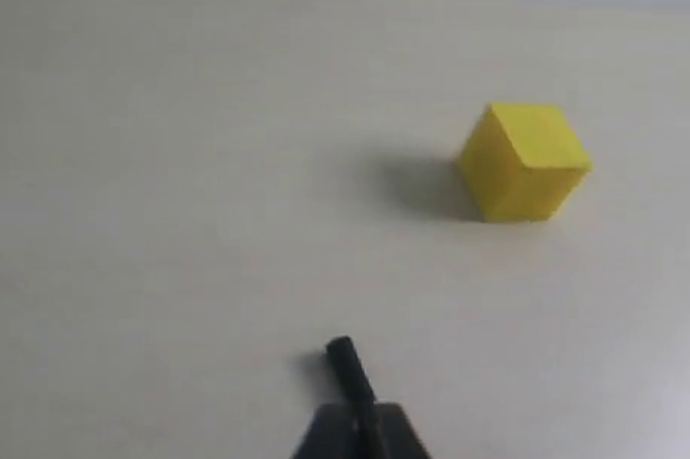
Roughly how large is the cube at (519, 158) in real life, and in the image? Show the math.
Real size ~ 9.2 cm
Opposite edges: (488, 107), (552, 214)
Size in pixels = sqrt((552 - 488)**2 + (214 - 107)**2) = 125 px
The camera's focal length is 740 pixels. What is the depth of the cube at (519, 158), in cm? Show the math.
Distance = focal length * real size / size in pixels = 740 * 9.2 / 125 = 54.5 cm
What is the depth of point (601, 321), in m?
0.507
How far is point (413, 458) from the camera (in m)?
0.096
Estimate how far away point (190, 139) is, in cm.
48.7
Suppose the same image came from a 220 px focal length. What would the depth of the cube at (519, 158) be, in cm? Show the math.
Distance = focal length * real size / size in pixels = 220 * 9.2 / 125 = 16.2 cm
